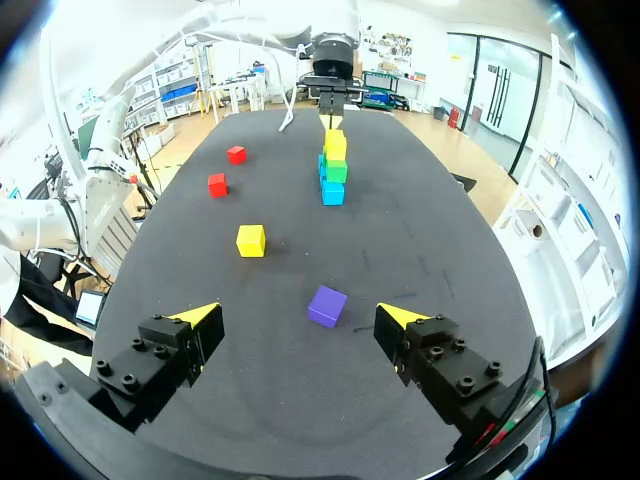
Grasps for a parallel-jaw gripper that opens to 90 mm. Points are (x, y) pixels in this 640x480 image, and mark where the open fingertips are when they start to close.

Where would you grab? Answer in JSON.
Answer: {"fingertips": [[234, 246], [273, 245]]}

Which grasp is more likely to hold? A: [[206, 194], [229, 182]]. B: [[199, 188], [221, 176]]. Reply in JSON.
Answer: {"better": "A", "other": "misses"}

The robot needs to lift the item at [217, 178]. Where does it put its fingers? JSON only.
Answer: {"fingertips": [[206, 191], [233, 186]]}

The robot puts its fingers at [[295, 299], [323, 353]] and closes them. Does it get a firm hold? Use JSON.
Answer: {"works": false, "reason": "slips"}

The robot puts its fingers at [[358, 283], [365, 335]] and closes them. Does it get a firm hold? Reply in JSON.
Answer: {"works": false, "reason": "misses"}

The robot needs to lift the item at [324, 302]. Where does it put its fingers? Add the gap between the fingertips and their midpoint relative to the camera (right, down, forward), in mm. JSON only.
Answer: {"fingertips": [[305, 300], [349, 321]], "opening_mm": 52, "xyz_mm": [20, 82, 211]}

